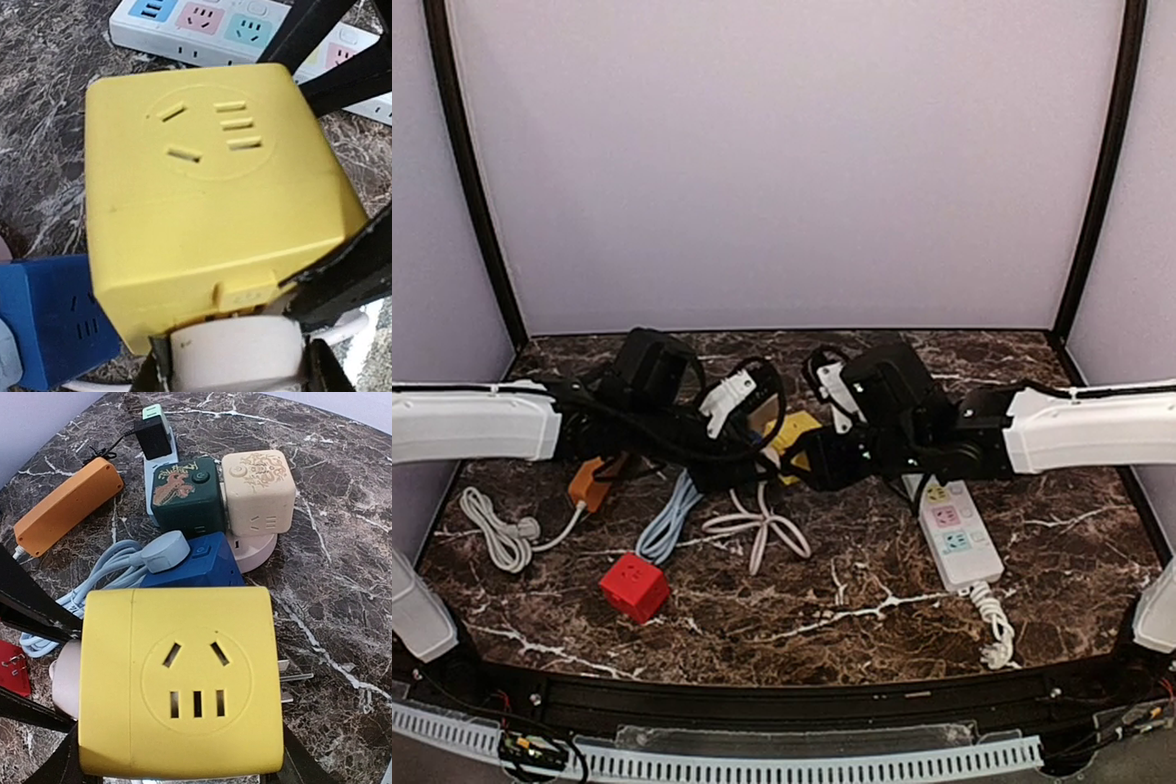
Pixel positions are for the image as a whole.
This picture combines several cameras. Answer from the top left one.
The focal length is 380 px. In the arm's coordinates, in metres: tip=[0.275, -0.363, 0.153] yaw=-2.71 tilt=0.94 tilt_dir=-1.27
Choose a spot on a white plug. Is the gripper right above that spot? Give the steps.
White plug: pixel (233, 356)
Where the gripper would land: (249, 360)
Error right in the image ≈ -0.008 m
Error up in the image ≈ 0.002 m
Image right, in the arm's axes = (cos(yaw), sin(yaw)) = (cos(-2.71), sin(-2.71)) = (-0.908, -0.418)
Image up, in the arm's axes = (-sin(yaw), cos(yaw)) = (0.418, -0.908)
Move = error right * image right + error up * image up = -0.008 * (-0.908, -0.418) + 0.002 * (0.418, -0.908) = (0.008, 0.002) m
New position = tip + move = (0.275, -0.363) + (0.008, 0.002) = (0.283, -0.361) m
Length of the move = sqrt(0.008^2 + 0.002^2) = 0.008 m
Lined up (within 0.02 m)? 0.008 < 0.02, so yes
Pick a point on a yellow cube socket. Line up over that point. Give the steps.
Yellow cube socket: pixel (205, 212)
Where the gripper would land: (249, 360)
Error right in the image ≈ -0.015 m
Error up in the image ≈ 0.029 m
Image right, in the arm's axes = (cos(yaw), sin(yaw)) = (cos(-2.71), sin(-2.71)) = (-0.908, -0.418)
Image up, in the arm's axes = (-sin(yaw), cos(yaw)) = (0.418, -0.908)
Move = error right * image right + error up * image up = -0.015 * (-0.908, -0.418) + 0.029 * (0.418, -0.908) = (0.026, -0.020) m
New position = tip + move = (0.275, -0.363) + (0.026, -0.020) = (0.301, -0.383) m
Length of the move = sqrt(0.026^2 + (-0.020)^2) = 0.033 m
Lined up before moving (within 0.02 m)? 0.033 >= 0.02, so no
